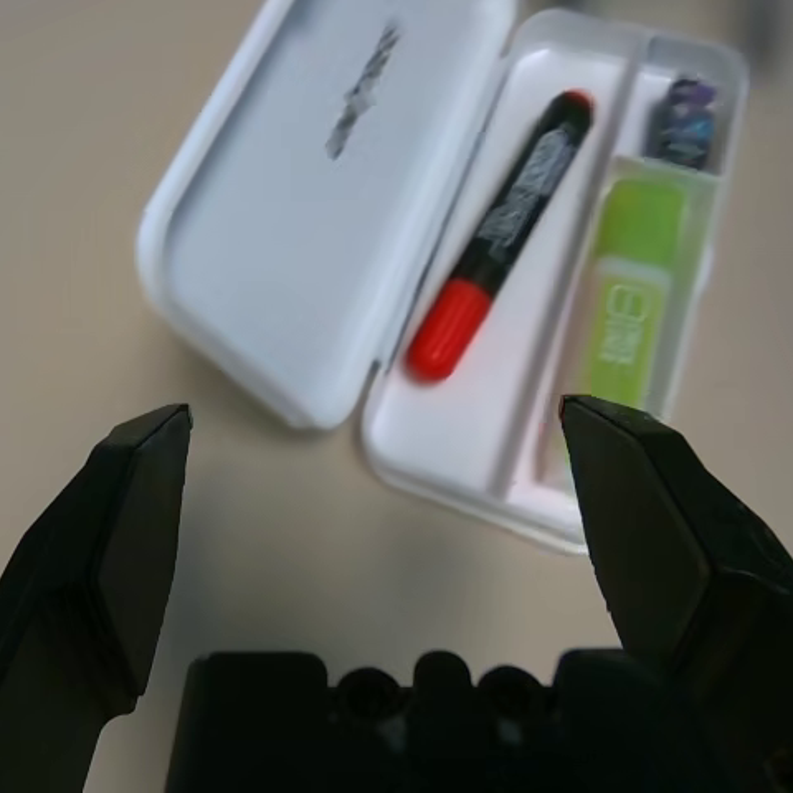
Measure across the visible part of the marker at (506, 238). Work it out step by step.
Real size ≈ 1.6 cm
Edges: (481, 224), (522, 248)
Size in the image = √((522 − 481)² + (248 − 224)²) = 48 px
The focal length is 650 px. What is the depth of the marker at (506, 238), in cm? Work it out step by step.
Distance = focal length × real size / size in the image = 650 × 1.6 / 48 = 21.7 cm
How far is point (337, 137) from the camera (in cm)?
18.3
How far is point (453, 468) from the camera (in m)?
0.198
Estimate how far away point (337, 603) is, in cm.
18.4
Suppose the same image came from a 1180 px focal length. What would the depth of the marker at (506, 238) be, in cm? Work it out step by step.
Distance = focal length × real size / size in the image = 1180 × 1.6 / 48 = 39.3 cm
